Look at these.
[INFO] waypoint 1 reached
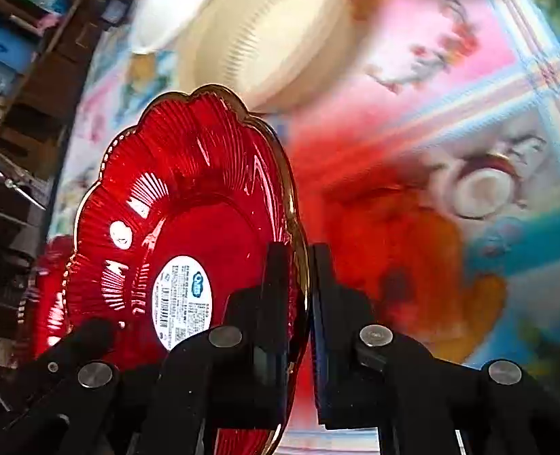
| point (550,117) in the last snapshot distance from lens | 0.151 meters |
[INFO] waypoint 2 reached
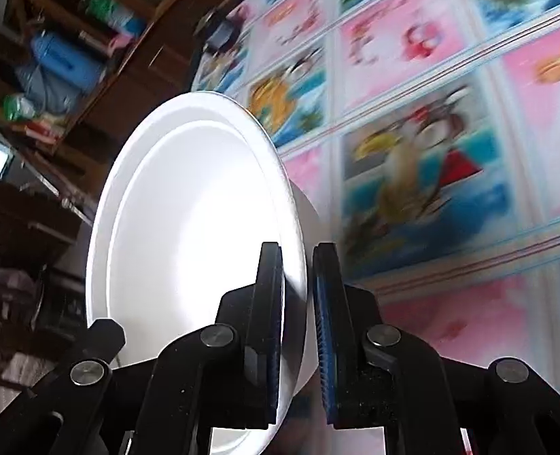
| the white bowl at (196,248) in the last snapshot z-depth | 0.212 meters |
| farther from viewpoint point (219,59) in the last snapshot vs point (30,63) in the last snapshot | point (30,63) in the last snapshot |
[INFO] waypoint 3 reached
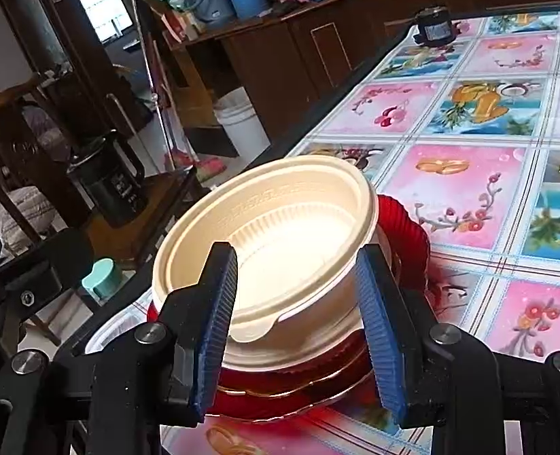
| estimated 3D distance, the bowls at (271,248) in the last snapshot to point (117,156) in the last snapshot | 0.997 meters |
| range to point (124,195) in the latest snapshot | 1.147 meters |
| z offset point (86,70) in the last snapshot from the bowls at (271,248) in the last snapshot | 2.970 meters |
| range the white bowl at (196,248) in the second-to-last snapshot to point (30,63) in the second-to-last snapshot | 1.894 meters |
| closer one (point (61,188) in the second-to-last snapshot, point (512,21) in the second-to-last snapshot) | point (512,21) in the second-to-last snapshot |
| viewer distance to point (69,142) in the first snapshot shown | 0.591 meters |
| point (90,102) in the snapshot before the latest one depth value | 1.577 meters |
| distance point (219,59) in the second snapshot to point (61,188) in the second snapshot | 1.871 meters |
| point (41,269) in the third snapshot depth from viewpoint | 0.120 meters |
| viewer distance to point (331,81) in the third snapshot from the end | 0.247 meters |
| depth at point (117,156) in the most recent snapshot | 1.150 meters |
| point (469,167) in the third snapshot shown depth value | 0.349 meters |
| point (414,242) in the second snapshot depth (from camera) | 0.252 meters |
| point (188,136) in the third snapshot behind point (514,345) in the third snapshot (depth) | 2.360 meters |
